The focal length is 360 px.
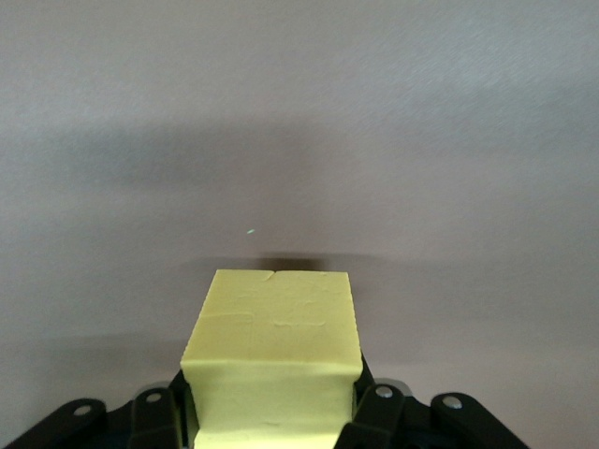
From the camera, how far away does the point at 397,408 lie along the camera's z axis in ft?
0.344

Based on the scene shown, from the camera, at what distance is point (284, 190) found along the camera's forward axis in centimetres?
18.9

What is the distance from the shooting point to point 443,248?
19.5 centimetres

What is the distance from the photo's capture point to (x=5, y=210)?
0.196 m

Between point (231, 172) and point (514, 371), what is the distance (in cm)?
20.3

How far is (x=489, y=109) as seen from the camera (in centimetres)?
17.5

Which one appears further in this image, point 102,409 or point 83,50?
point 83,50

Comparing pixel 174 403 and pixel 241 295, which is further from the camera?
pixel 241 295

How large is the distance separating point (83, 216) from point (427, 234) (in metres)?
0.186

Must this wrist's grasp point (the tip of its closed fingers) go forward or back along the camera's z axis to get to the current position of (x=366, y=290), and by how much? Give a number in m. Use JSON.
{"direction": "forward", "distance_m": 0.039}

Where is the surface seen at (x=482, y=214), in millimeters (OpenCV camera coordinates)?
(95, -6, 190)

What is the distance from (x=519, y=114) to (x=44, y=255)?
10.34 inches

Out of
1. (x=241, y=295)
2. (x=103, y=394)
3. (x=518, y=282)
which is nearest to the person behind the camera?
(x=241, y=295)

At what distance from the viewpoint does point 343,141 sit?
0.181 metres

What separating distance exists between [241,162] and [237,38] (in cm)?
5.8

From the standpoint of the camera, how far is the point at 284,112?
17.8 centimetres

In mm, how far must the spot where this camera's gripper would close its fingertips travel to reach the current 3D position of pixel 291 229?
66

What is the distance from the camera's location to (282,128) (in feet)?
0.590

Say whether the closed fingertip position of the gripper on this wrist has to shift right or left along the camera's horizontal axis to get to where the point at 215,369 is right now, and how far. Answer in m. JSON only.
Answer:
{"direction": "left", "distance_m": 0.019}

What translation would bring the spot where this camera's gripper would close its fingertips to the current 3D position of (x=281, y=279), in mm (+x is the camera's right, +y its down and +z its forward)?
(1, -35, 4)

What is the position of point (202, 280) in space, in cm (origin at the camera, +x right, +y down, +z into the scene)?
(-5.6, 3.0, 20.3)

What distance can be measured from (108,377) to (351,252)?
0.552 feet

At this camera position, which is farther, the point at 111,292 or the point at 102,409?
the point at 111,292

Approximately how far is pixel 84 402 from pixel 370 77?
170 millimetres

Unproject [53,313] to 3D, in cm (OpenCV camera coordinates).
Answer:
(-14.6, 5.2, 21.1)

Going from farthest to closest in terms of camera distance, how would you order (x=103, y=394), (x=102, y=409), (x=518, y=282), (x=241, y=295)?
(x=103, y=394)
(x=518, y=282)
(x=241, y=295)
(x=102, y=409)

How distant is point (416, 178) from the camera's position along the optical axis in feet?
0.607
